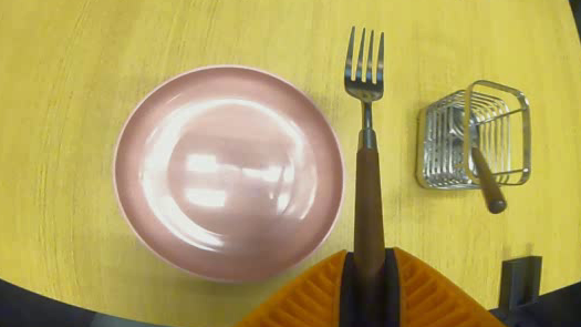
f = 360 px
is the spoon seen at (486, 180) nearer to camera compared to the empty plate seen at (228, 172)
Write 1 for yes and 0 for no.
1

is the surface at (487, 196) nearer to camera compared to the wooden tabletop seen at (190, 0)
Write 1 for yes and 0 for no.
1

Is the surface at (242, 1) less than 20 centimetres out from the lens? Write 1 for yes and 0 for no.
0

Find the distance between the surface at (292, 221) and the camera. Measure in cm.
About 32.4 centimetres.

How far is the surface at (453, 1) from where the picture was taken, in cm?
About 41.4 centimetres.

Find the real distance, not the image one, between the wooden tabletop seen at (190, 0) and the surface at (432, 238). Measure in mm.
About 392 millimetres.

